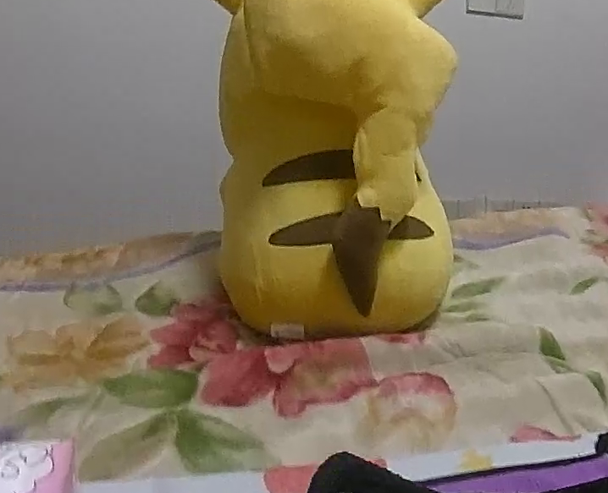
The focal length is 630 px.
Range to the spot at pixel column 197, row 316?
25.2 in
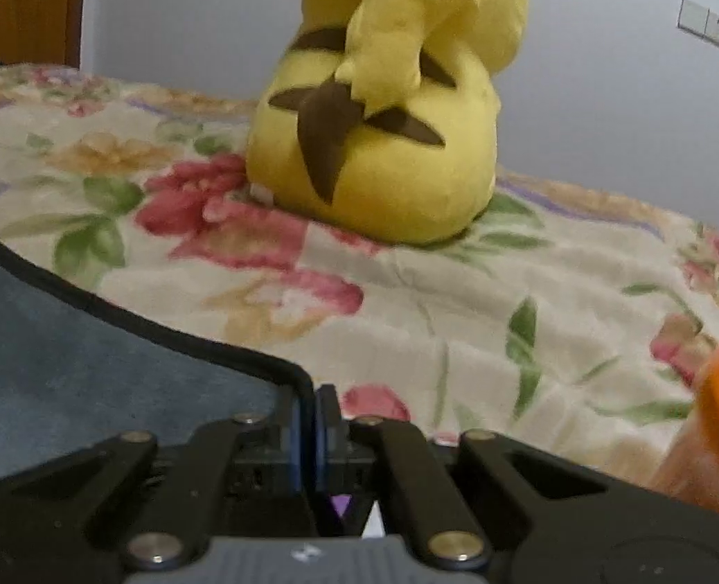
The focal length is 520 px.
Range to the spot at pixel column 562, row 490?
2.9 in
